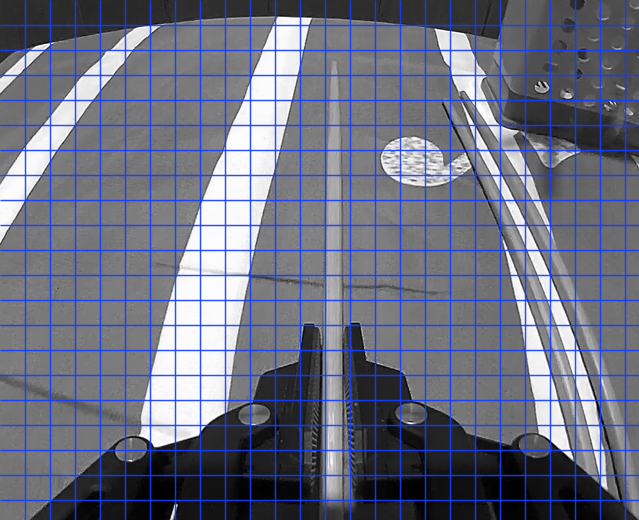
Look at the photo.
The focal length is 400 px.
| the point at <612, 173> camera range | 19.4cm |
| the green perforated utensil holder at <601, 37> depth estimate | 15.0cm |
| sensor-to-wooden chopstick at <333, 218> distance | 16.0cm |
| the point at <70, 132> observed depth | 19.7cm |
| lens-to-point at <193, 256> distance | 15.1cm |
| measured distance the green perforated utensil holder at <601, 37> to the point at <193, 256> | 23.4cm |
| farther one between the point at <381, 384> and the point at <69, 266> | The point at <69, 266> |
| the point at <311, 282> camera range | 14.6cm |
